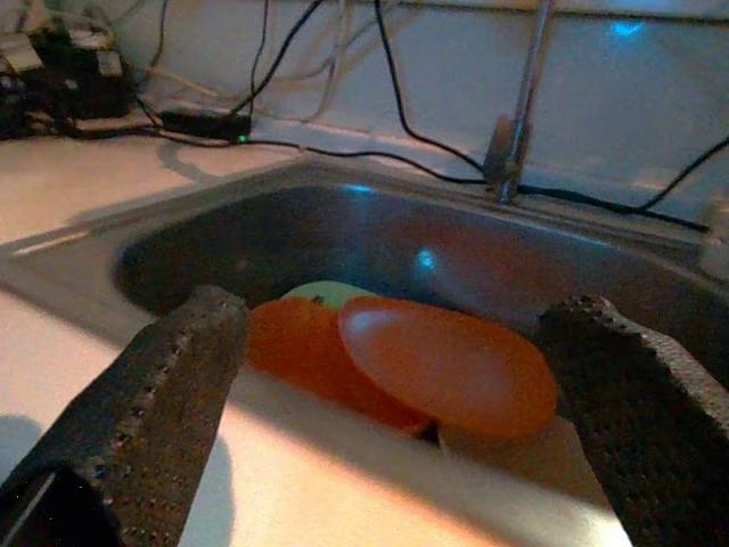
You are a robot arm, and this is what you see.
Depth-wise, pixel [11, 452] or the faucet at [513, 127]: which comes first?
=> pixel [11, 452]
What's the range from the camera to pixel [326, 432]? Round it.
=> 19 cm
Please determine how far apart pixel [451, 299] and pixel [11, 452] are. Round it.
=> 44 cm
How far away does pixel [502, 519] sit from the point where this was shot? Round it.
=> 16 cm
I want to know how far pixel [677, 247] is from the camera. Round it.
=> 44 cm
